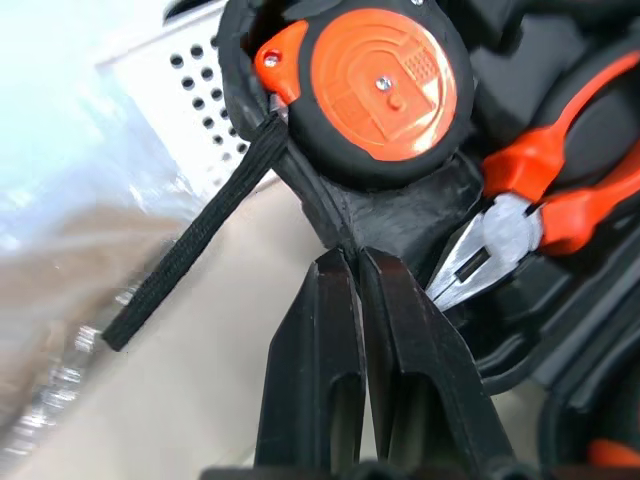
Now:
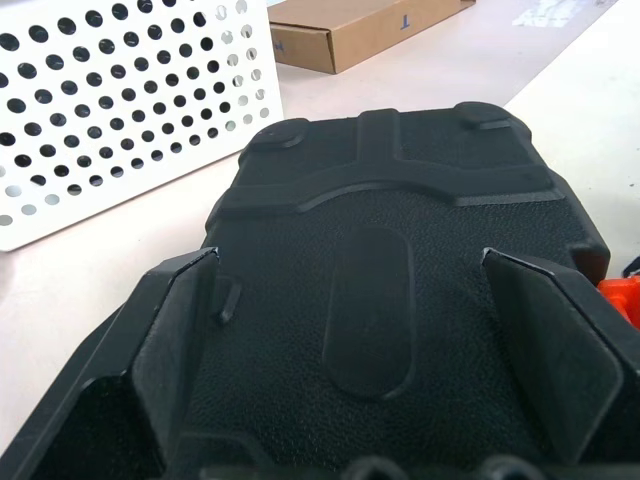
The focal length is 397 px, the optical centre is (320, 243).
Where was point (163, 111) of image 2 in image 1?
hidden
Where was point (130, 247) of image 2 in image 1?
hidden
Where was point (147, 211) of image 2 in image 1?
hidden
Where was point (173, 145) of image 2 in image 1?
hidden
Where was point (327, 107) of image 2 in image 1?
hidden
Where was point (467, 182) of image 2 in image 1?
out of view
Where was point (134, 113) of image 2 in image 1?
hidden
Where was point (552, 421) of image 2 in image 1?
on the gripper
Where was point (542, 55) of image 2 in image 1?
out of view
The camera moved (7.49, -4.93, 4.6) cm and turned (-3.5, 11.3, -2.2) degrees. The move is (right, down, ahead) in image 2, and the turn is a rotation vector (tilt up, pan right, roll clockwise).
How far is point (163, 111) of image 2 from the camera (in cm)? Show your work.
Same point in image 1: hidden, so can't triangulate
Estimated depth: about 25.9 cm
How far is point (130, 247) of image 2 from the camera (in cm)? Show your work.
Same point in image 1: hidden, so can't triangulate
Estimated depth: about 21.1 cm
